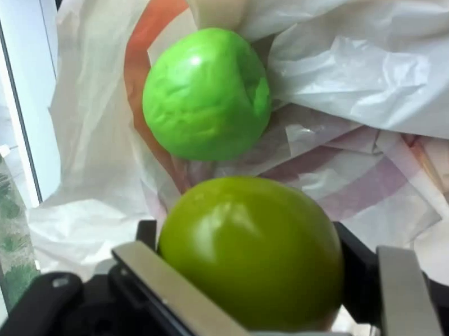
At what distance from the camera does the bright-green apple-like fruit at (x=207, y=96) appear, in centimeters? 21.3 centimeters
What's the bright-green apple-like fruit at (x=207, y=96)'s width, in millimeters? 72 millimeters
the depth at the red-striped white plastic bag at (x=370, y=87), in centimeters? 22.9 centimeters
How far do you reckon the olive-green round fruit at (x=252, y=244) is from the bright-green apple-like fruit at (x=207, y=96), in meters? 0.110 meters
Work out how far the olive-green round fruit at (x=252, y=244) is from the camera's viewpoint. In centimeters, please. 12.4 centimeters
